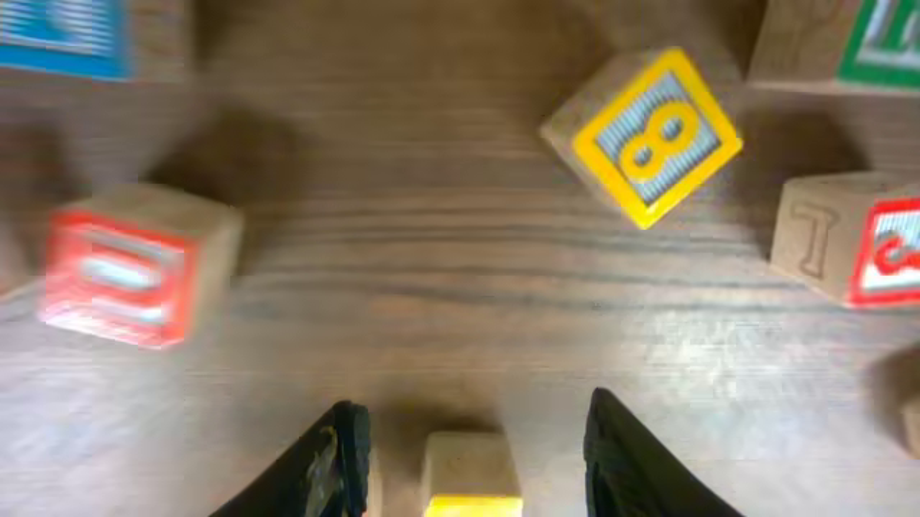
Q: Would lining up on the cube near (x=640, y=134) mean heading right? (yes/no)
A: Yes
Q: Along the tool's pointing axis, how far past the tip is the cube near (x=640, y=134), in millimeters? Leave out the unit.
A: 36
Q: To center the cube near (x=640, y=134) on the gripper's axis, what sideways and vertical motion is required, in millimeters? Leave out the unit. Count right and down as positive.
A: 41, -51
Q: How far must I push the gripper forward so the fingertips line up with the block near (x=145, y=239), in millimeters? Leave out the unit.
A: 27
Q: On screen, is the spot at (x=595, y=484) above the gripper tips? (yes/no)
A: No
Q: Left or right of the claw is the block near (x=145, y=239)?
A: left
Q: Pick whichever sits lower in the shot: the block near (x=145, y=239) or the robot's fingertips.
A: The robot's fingertips
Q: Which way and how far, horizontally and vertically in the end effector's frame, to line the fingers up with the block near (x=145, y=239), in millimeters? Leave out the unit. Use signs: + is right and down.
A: -72, -29
